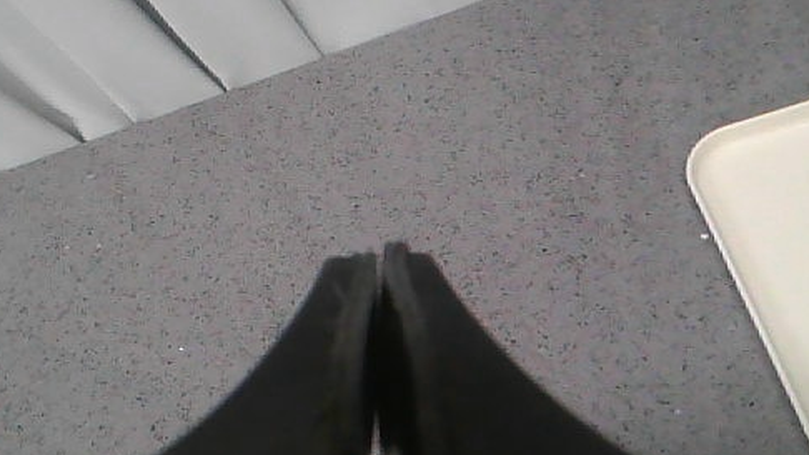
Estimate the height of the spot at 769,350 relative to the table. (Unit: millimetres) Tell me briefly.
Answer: The spot at 769,350 is 16 millimetres above the table.
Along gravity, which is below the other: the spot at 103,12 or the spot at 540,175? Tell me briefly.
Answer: Of the spot at 103,12 and the spot at 540,175, the spot at 540,175 is lower.
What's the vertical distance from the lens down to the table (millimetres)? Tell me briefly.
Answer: The lens's height over the table is 451 millimetres.
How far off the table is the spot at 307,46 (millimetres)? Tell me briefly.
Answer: Relative to the table, the height of the spot at 307,46 is 16 millimetres.
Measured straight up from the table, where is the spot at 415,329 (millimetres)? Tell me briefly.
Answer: Measured up from the table, the spot at 415,329 is at 367 millimetres.
